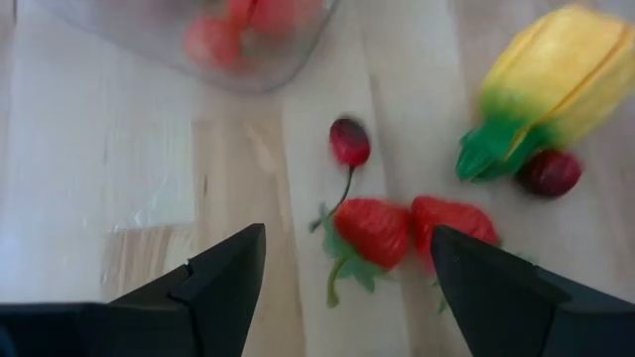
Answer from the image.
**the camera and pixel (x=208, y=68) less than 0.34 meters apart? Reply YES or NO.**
YES

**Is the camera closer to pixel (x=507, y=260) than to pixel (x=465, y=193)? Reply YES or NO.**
YES

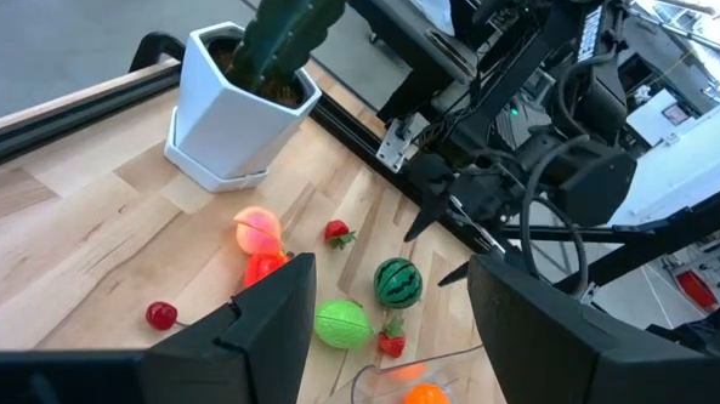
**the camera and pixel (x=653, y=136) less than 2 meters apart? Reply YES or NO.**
NO

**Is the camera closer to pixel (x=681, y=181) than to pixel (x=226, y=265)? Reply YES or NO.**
NO

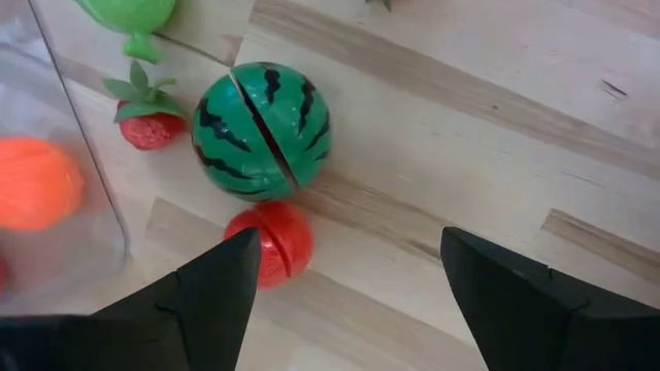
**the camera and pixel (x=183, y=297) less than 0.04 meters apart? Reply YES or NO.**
NO

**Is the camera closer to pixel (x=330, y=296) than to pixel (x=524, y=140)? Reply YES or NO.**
NO

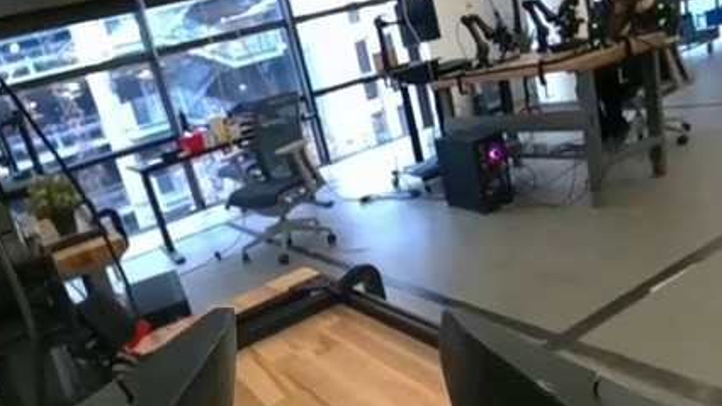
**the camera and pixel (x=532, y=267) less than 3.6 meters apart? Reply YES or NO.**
YES

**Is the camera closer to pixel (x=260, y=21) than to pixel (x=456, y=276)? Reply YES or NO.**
NO

